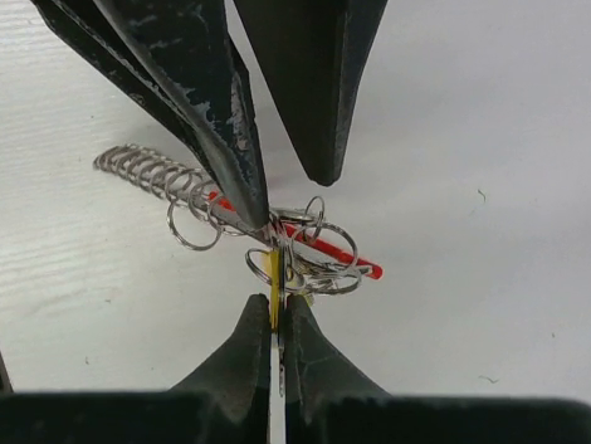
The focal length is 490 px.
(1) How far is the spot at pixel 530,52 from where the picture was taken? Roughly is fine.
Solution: 31 cm
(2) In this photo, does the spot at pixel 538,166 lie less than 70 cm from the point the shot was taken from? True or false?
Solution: True
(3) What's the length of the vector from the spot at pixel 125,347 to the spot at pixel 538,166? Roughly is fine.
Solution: 29 cm
